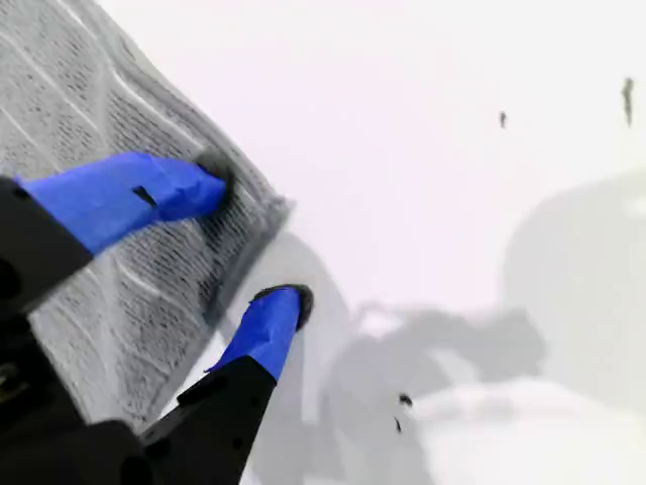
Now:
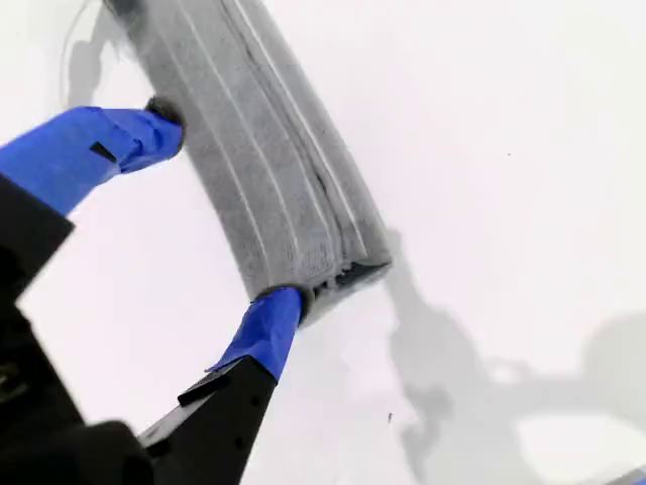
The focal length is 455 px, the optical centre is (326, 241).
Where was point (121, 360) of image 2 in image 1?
out of view
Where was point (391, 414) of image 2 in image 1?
out of view
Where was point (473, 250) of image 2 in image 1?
out of view
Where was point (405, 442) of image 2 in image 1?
out of view
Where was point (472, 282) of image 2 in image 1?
out of view
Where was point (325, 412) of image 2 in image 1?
out of view
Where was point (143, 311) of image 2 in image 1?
out of view
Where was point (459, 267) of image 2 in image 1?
out of view
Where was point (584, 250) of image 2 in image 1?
out of view
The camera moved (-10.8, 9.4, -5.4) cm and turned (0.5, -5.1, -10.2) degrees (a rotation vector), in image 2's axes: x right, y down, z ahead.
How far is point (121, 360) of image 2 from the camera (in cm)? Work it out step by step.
In image 1: out of view, so can't triangulate
Depth by eye ≈ 36.4 cm
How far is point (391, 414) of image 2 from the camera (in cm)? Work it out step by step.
In image 1: out of view, so can't triangulate
Depth by eye ≈ 24.2 cm
